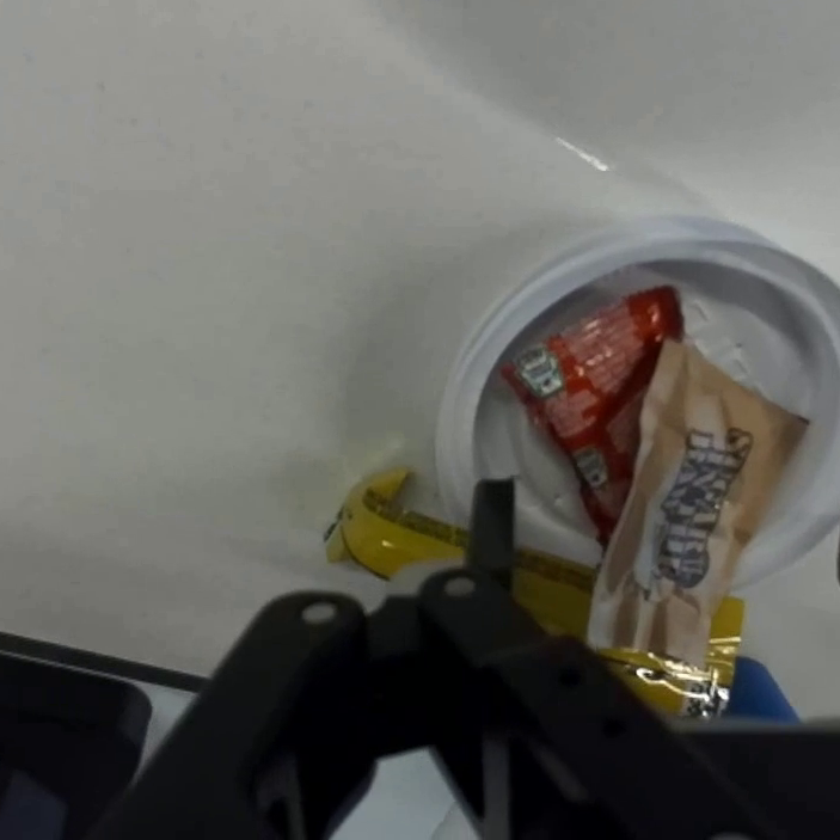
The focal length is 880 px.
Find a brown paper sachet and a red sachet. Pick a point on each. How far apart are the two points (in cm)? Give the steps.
Brown paper sachet: at (718, 435), depth: about 17.8 cm
Red sachet: at (581, 375), depth: about 16.8 cm
Gap in the image plane: about 3.1 cm
Depth gap = 17.8 - 16.8 = 1.0 cm
Straight-line distance = sqrt(gap in the image plane^2 + depth gap^2) = sqrt(3.1^2 + 1.0^2) = 3.3 cm
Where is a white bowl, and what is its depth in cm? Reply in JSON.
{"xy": [777, 324], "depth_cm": 17.6}
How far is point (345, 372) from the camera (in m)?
0.178
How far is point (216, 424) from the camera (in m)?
0.177
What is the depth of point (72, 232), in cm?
15.5
